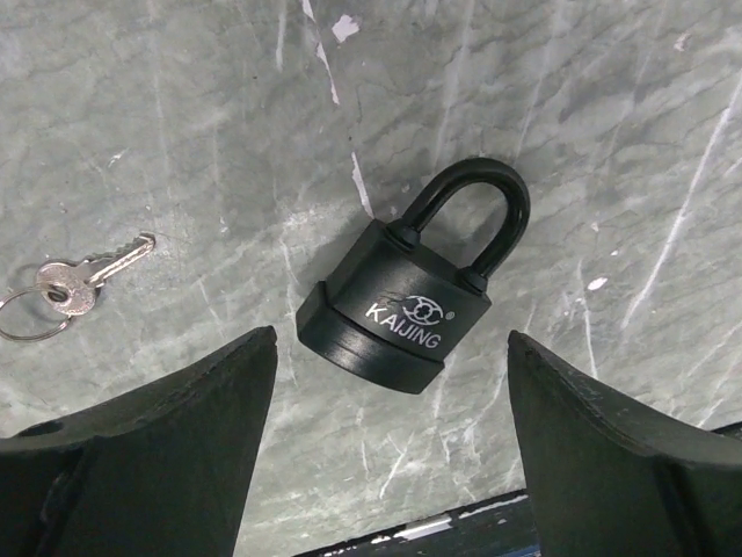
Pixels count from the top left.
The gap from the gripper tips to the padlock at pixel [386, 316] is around 2.0 cm.
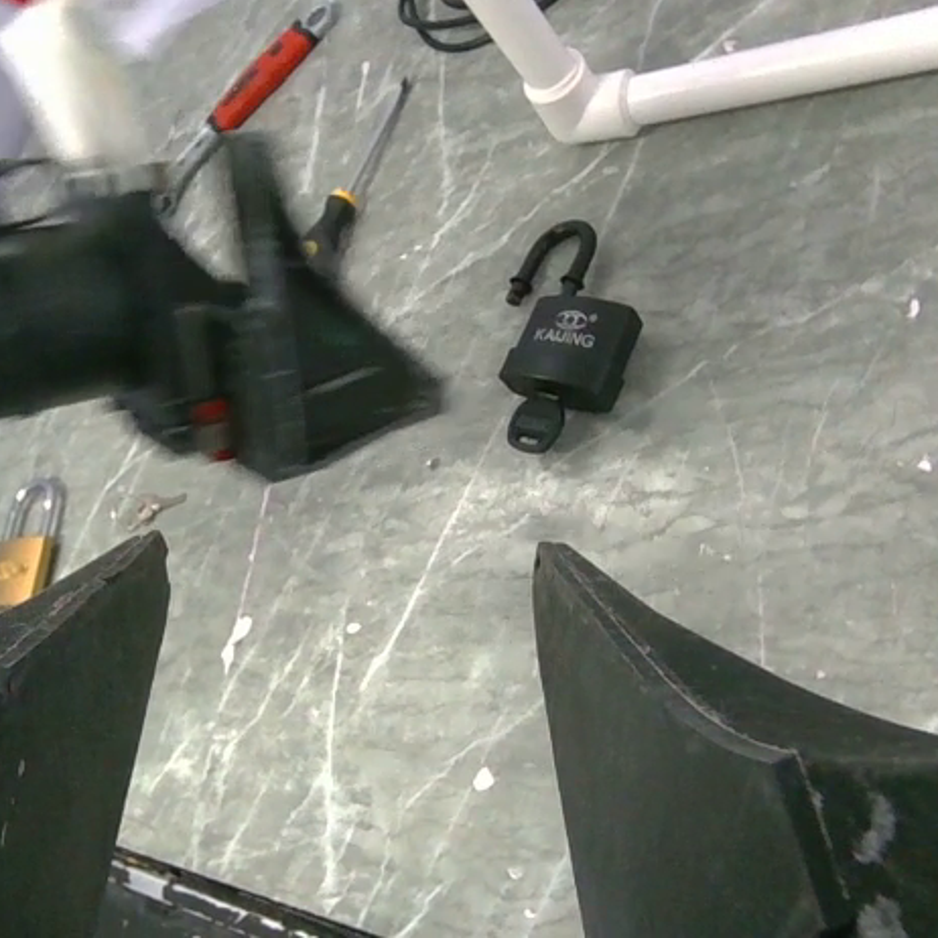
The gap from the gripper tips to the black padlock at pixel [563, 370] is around 27.4 cm.
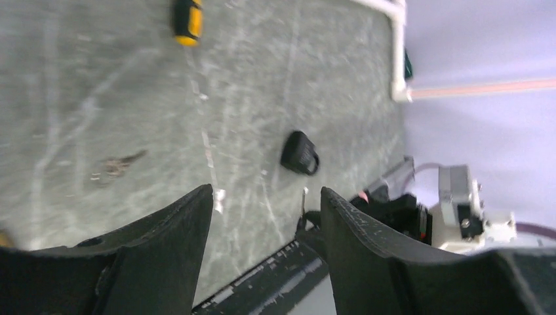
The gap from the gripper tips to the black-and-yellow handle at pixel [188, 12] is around 23.6 cm.
